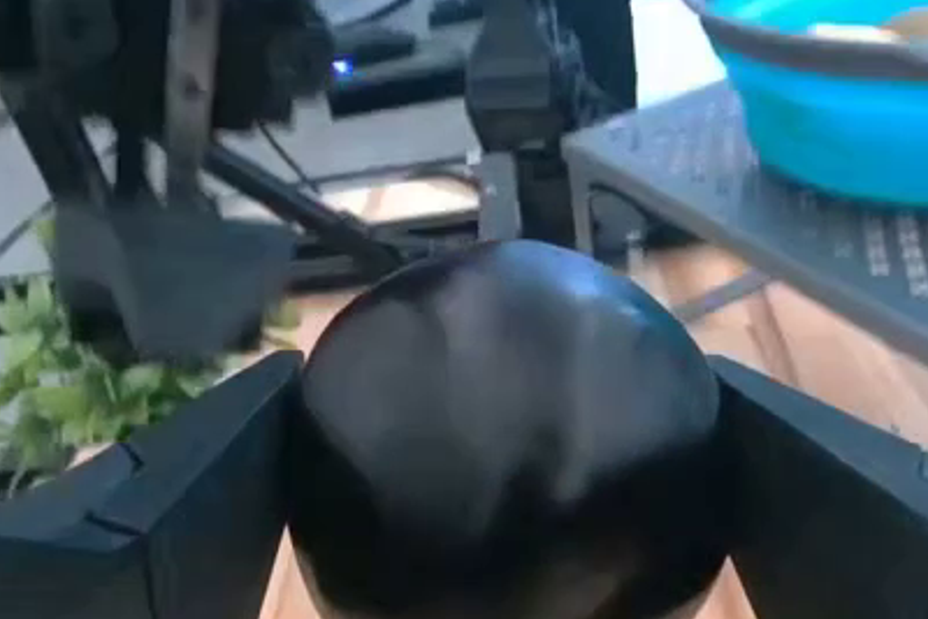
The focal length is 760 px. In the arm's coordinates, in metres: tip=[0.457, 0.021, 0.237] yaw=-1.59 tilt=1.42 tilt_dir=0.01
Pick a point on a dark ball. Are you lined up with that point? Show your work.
Dark ball: pixel (504, 455)
Going straight down, the gripper lands at: (512, 381)
Offset right in the image ~ -0.001 m
Offset up in the image ~ -0.027 m
Image right, in the arm's axes = (cos(yaw), sin(yaw)) = (cos(-1.59), sin(-1.59)) = (-0.019, -1.000)
Image up, in the arm's axes = (-sin(yaw), cos(yaw)) = (1.000, -0.019)
Move = offset right * image right + offset up * image up = -0.001 * (-0.019, -1.000) + (-0.027) * (1.000, -0.019) = (-0.027, 0.002) m
New position = tip + move = (0.457, 0.021) + (-0.027, 0.002) = (0.430, 0.023) m
Distance to move = sqrt((-0.027)**2 + 0.002**2) = 0.027 m
Lined up (within 0.02 m)? 0.027 >= 0.02, so no
